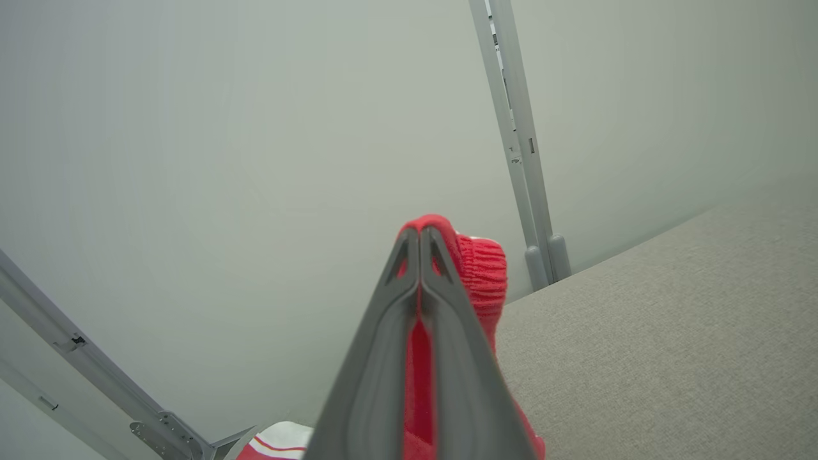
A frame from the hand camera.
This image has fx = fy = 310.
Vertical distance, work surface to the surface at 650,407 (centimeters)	0.0
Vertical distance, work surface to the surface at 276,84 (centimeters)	42.9
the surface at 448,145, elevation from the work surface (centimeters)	21.2
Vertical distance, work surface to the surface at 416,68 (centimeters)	37.0
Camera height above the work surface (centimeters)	32.9
